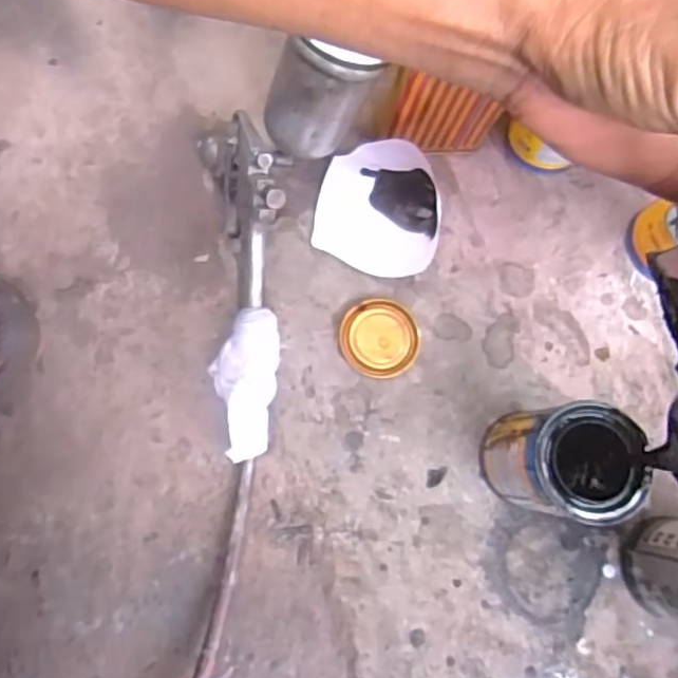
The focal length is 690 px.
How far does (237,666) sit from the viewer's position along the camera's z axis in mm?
539

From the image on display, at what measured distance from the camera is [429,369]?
1.899 feet

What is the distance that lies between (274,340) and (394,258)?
0.412 feet

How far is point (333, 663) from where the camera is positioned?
1.773 ft

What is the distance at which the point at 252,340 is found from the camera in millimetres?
532

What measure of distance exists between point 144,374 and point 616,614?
41.3 centimetres

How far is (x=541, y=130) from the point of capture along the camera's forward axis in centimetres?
25.2

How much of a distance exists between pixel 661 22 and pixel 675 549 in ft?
1.330

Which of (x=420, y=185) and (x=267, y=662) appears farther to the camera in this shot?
(x=420, y=185)

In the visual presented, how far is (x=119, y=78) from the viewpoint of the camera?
61.5 centimetres

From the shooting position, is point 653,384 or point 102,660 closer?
point 102,660

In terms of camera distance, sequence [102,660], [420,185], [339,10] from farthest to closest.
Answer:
[420,185] > [102,660] > [339,10]

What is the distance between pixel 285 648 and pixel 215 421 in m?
0.177

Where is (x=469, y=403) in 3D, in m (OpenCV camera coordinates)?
(0.106, 0.051, 0.579)

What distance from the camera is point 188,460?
56.1cm

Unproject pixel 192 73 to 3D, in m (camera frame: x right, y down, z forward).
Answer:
(-0.137, -0.248, 0.617)

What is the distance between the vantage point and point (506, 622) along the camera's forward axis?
0.552m

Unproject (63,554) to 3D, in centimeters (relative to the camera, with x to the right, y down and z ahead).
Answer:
(-21.5, 16.6, 54.6)

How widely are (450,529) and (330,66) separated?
363 mm

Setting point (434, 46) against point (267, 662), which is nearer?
point (434, 46)

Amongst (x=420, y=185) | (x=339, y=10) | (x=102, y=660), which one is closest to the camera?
(x=339, y=10)

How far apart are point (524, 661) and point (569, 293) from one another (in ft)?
0.957

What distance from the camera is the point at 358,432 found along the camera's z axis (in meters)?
0.566
